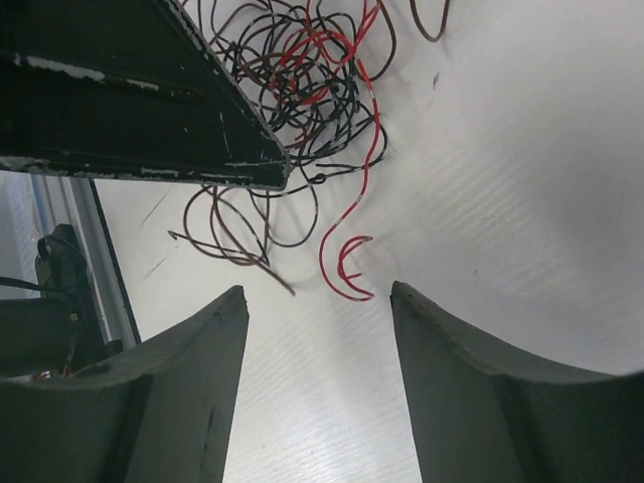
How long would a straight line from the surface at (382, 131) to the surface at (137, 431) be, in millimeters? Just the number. 167
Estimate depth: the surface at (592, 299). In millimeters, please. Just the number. 141
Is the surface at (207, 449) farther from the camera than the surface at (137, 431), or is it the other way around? surface at (207, 449)
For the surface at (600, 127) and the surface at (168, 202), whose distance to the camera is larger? surface at (168, 202)
